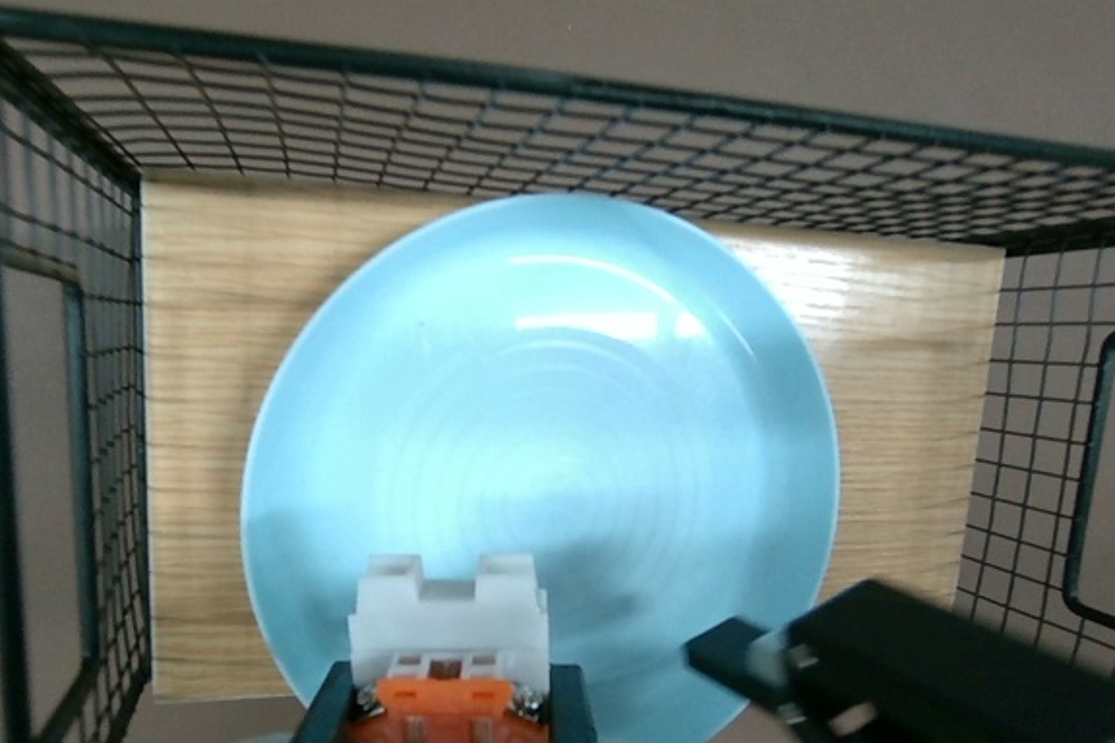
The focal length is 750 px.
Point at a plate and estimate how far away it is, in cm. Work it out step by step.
Pixel: (558, 378)
Edges: (257, 417), (836, 508)
Span in pixels = √((836 − 257)² + (508 − 417)²) = 586 px
Actual span ≈ 18.0 cm
Distance = focal length × actual span / span in pixels = 750 × 18.0 / 586 = 23.0 cm
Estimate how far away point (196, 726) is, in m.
0.38
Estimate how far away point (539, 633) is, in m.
0.14
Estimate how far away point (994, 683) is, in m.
0.15
